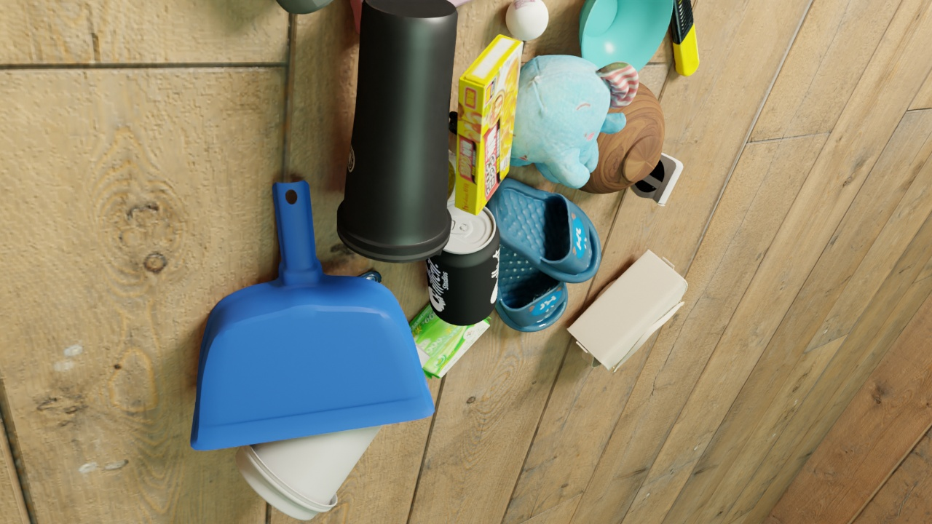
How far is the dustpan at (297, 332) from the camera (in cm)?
64.5
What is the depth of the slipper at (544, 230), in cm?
79.9
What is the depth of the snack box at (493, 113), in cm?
60.5
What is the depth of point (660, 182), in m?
0.87
